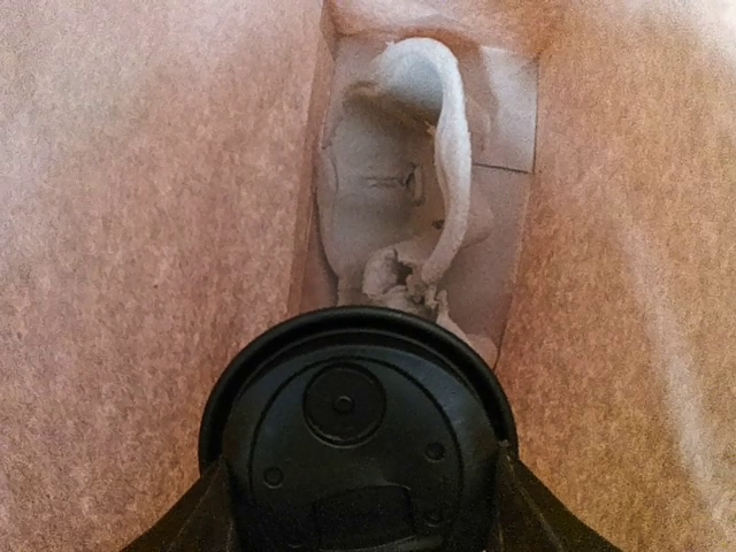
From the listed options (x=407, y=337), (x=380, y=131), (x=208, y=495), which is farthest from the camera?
(x=380, y=131)

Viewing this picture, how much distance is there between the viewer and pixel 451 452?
81 mm

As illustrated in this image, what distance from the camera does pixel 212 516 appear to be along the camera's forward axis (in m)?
0.063

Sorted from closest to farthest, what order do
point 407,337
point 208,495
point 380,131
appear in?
point 208,495 → point 407,337 → point 380,131

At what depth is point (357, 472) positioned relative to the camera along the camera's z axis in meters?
0.081

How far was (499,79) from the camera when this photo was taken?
0.656ft

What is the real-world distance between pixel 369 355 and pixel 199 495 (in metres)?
0.048

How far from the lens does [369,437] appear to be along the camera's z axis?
84mm

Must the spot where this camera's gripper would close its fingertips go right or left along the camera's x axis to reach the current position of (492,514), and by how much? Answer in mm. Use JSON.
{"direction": "right", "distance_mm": 26}

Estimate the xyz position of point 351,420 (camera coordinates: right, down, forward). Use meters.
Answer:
(-0.002, 0.033, 0.085)

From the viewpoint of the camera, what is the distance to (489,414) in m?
0.088

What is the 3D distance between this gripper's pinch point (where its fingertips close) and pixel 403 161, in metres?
0.155

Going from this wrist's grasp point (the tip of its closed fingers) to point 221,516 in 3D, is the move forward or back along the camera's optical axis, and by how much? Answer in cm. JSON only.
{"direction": "back", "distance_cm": 2.8}

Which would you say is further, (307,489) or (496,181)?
(496,181)

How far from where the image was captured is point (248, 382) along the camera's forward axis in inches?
3.50

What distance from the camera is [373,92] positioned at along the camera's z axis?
0.626 ft

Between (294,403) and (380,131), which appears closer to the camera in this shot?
(294,403)

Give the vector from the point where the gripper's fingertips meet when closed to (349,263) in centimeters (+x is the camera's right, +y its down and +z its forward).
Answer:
(-0.6, -5.6, 11.1)

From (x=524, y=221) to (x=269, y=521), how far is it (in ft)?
0.620

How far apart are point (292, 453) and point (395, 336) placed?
36mm

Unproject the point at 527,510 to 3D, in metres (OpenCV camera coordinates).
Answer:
(0.032, 0.045, 0.062)

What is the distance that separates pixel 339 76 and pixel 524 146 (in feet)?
0.361

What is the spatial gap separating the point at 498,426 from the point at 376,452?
31 mm

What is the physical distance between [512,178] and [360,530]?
0.615 feet

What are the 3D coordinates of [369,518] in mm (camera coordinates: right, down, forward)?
(2, 55, 77)

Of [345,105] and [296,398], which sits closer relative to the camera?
[296,398]

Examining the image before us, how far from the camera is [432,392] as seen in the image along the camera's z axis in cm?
8.6
